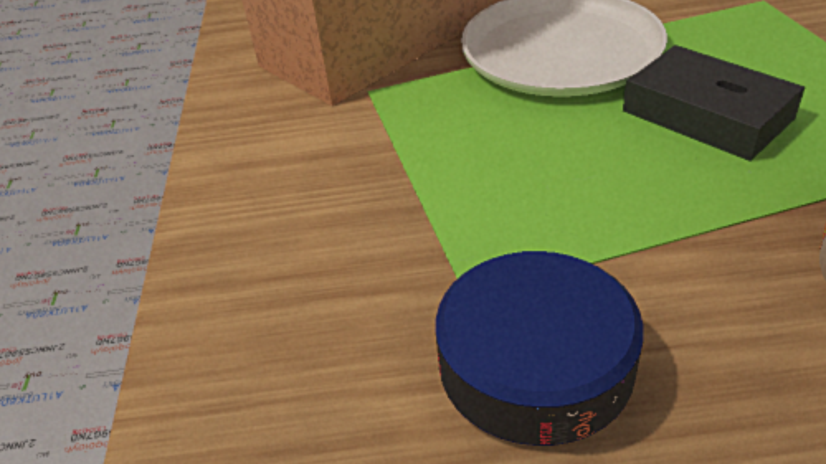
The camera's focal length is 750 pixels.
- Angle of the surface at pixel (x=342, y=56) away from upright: 0 deg
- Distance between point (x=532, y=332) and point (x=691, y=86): 22.2 cm
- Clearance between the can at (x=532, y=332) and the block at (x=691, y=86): 14.8 cm
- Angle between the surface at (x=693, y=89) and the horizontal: 0 deg
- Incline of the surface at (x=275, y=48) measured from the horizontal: 90 deg
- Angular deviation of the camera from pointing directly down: 49 deg
